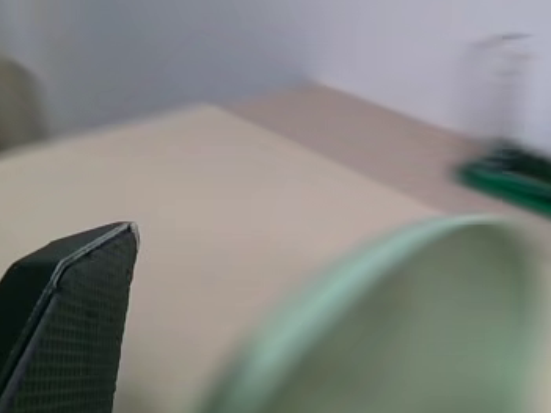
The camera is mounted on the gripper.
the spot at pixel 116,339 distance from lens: 94 millimeters.
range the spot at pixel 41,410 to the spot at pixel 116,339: 28 millimeters.
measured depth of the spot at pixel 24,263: 78 millimeters.
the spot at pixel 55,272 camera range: 73 millimeters.
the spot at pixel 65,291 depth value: 73 millimeters.
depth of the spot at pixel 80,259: 79 millimeters.
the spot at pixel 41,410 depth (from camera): 66 millimeters.
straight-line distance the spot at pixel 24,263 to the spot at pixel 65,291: 9 millimeters.
